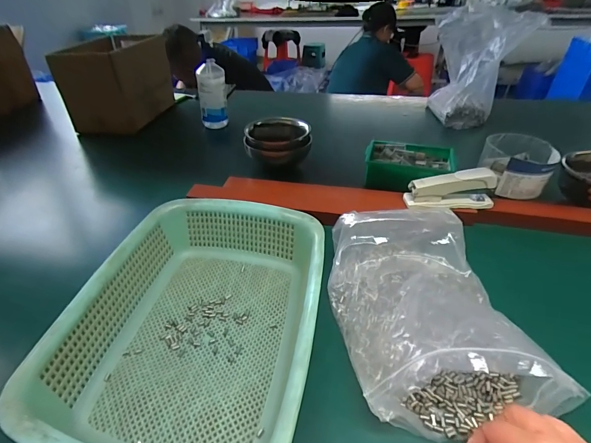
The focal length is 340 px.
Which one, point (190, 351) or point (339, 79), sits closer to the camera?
point (190, 351)

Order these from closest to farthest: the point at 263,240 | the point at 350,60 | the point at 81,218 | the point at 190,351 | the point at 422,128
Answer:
the point at 190,351
the point at 263,240
the point at 422,128
the point at 81,218
the point at 350,60

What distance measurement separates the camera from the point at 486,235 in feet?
1.90

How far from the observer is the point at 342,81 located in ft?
7.00

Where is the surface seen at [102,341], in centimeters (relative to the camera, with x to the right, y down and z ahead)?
(-19.4, 12.1, 32.4)

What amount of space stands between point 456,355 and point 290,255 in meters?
0.21

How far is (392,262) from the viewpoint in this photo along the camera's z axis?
43.3 centimetres

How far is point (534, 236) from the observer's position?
555 millimetres

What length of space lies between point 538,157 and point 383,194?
0.24m

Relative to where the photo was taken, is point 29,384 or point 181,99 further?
point 181,99

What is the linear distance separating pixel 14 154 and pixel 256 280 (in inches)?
33.75

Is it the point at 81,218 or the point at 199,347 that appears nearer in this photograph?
the point at 199,347

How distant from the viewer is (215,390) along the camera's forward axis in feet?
1.02

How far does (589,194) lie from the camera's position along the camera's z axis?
1.798ft

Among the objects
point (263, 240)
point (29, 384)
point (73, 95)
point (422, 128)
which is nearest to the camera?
point (29, 384)

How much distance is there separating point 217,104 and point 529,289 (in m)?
0.71

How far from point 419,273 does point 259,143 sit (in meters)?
0.37

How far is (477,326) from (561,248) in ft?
1.07

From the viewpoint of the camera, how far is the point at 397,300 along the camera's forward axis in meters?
0.37

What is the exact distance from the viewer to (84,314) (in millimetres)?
300

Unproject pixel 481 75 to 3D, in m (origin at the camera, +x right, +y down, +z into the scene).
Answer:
(0.414, -0.329, 0.812)

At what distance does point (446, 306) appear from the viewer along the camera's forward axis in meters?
0.33

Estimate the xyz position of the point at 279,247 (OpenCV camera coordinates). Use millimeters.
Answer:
(-22, 34, 441)
